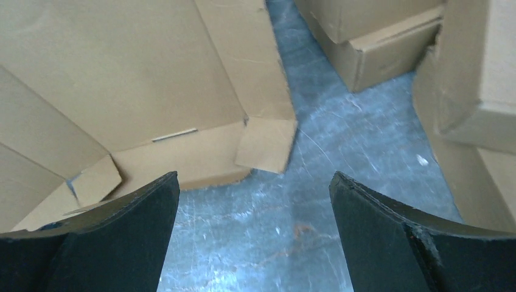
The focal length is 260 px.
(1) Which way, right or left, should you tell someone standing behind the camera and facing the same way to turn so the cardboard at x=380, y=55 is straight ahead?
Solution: Right.
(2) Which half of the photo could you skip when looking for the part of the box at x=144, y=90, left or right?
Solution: Right.
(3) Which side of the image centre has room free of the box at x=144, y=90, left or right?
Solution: Right.
